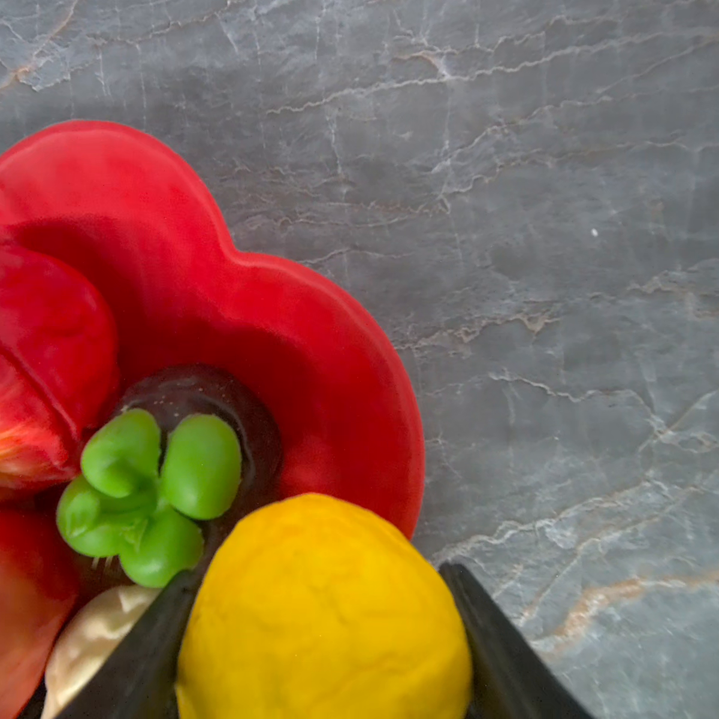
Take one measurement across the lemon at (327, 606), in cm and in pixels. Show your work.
Physical size ≈ 4.7 cm
Edges: (194, 606), (455, 606)
Size in the image = 455 − 194 = 261 px
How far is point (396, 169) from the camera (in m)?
0.153
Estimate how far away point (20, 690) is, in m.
0.102
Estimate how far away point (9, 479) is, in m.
0.114
